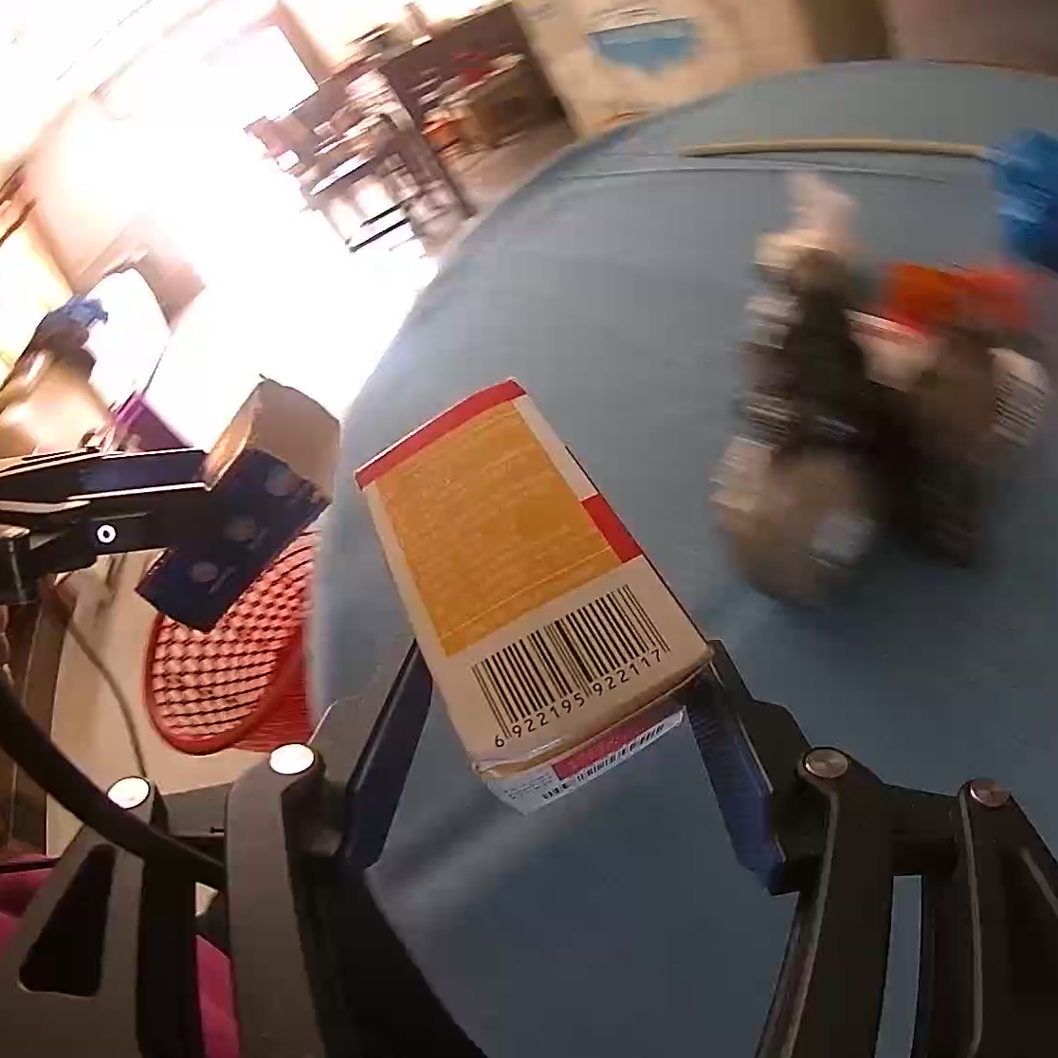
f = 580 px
Input: Give your best guess for how wide the orange-and-white carton located at 533,574 is. A rough figure will do. Reply in plain English. It may not be in the frame, in which case answer 'can't see it'.
Output: I'd say 4 centimeters.
